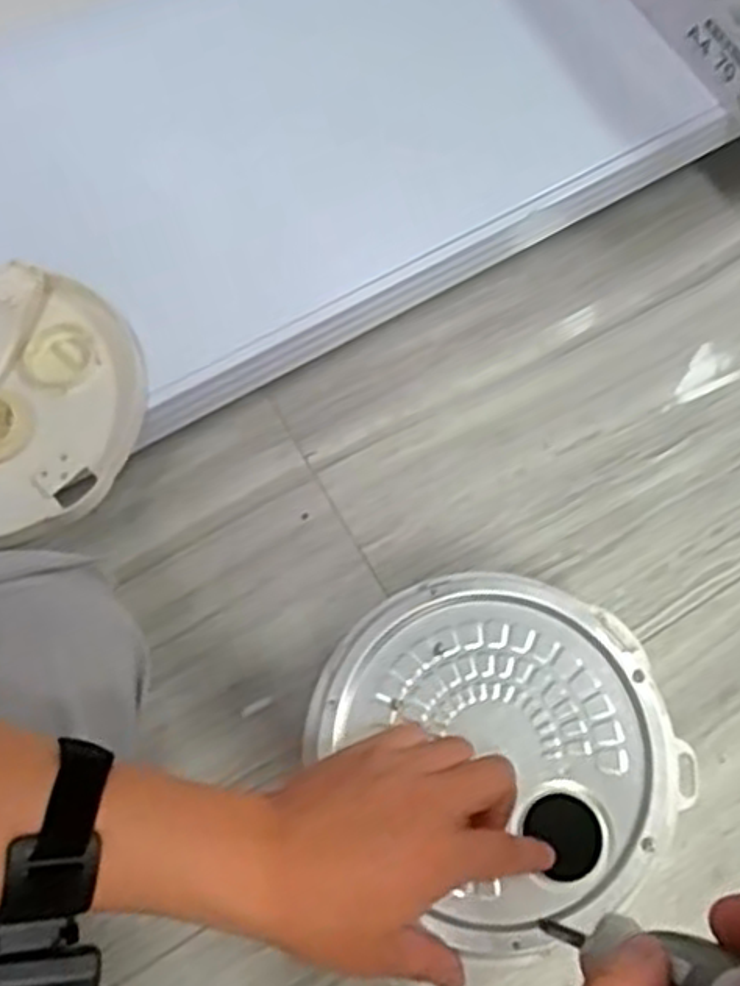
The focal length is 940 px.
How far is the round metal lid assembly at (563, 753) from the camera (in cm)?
52.2
